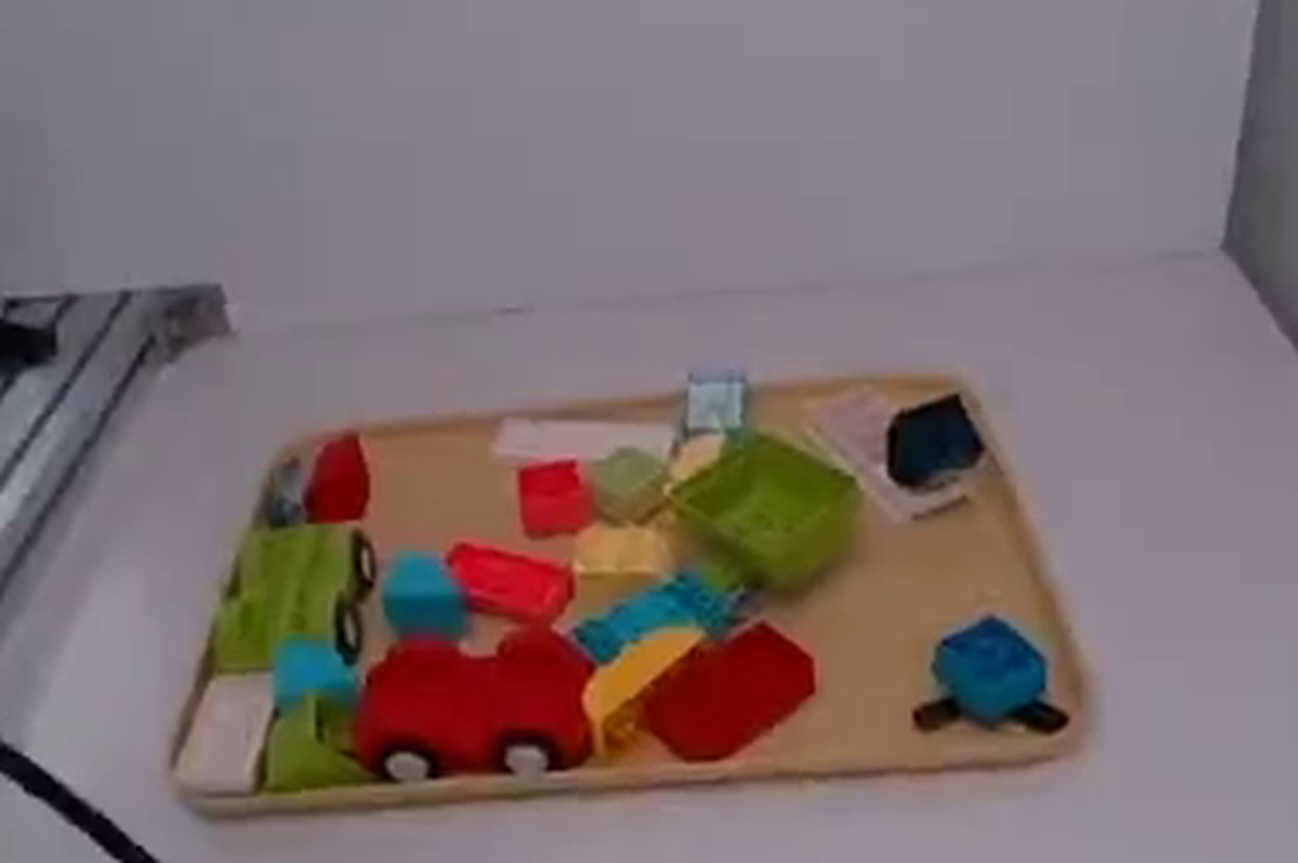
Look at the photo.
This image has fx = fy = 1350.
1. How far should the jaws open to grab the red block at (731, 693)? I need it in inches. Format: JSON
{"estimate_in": 1.7}
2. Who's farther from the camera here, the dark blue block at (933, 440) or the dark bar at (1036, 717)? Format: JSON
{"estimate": "dark blue block"}
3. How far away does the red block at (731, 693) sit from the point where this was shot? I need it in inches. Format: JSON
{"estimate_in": 21.1}
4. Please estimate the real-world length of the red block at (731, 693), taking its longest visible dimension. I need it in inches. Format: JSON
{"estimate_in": 2.7}
